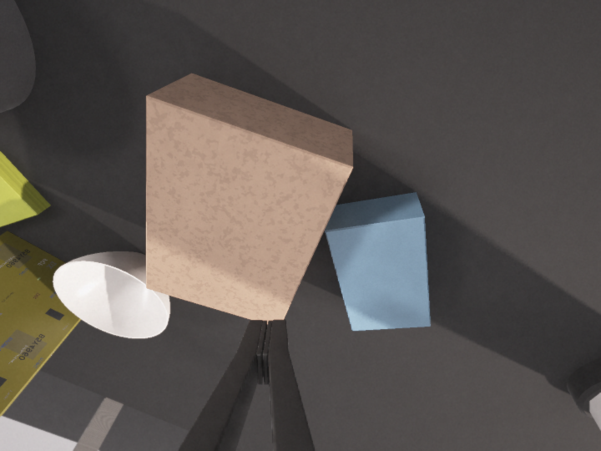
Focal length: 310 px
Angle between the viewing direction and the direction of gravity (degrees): 37
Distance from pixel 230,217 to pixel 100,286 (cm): 18
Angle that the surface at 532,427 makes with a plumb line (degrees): 90
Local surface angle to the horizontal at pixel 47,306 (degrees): 90
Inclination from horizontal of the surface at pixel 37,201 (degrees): 90
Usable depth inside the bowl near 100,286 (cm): 4
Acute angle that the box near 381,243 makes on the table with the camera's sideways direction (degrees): 75
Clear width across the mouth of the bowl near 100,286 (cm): 9
